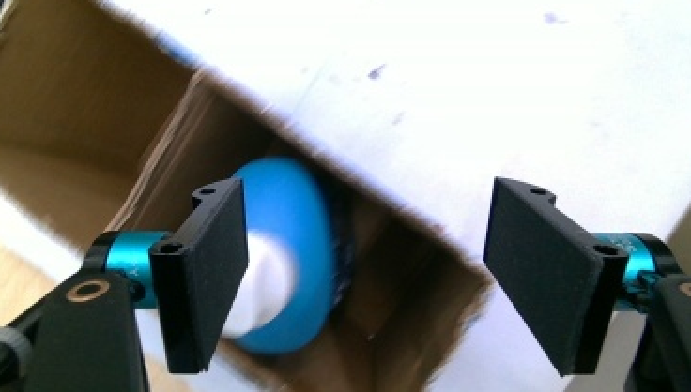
> Check if the spot at pixel (387, 261) is closer to camera than the spot at pixel (652, 323). Format: JSON
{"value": false}
> The spot at pixel (175, 302) from the spot at pixel (652, 323), distance? Report lengths in m. Format: JSON
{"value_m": 0.080}
> Is the spot at pixel (36, 30) or the spot at pixel (175, 302) the nearer one? Format: JSON
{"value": "spot at pixel (175, 302)"}
